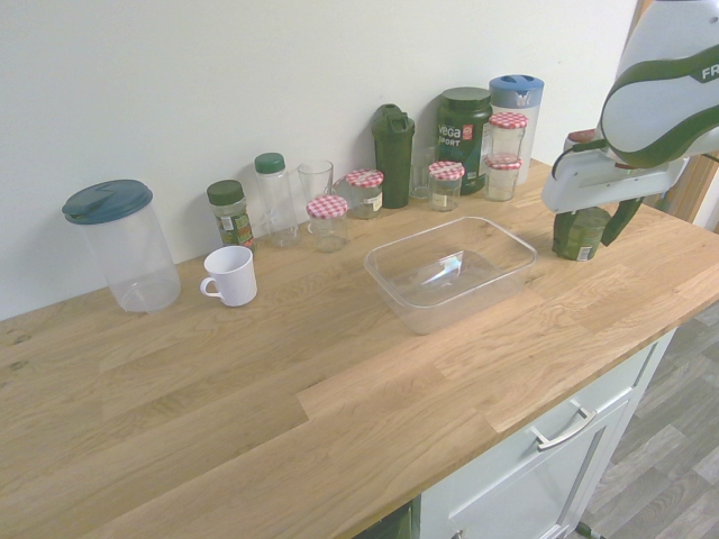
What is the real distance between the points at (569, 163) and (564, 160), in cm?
0.8
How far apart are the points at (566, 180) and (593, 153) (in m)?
0.049
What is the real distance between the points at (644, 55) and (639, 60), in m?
0.006
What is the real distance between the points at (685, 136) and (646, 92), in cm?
5.3
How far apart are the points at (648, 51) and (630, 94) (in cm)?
11.1
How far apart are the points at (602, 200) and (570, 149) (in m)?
0.106
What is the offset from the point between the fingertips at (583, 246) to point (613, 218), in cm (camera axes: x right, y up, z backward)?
3.6, 4.2, 2.2
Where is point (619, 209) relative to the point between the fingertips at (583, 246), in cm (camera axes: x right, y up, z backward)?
3.6, 5.4, 3.6
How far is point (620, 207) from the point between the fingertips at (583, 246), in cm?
7.8
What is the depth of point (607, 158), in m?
0.568
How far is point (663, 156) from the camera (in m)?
0.416
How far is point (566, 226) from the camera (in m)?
0.645
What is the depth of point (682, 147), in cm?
40.5
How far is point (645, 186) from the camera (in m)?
0.616
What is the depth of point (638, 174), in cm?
60.0
